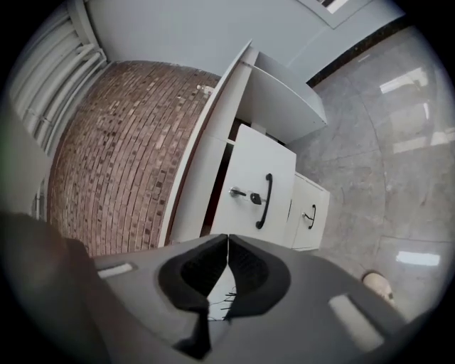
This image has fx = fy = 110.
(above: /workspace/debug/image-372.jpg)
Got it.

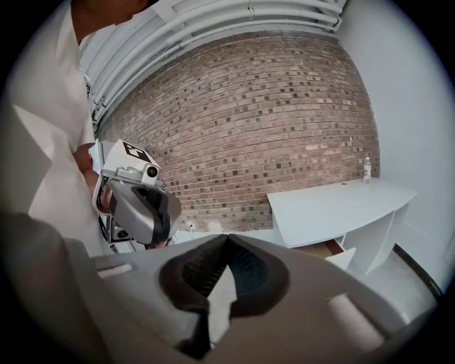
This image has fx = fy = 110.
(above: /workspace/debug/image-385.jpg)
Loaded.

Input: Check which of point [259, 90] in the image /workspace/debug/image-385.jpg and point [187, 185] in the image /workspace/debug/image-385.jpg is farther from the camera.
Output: point [187, 185] in the image /workspace/debug/image-385.jpg
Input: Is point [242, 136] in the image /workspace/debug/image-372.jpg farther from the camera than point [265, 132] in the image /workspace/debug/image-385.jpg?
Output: no
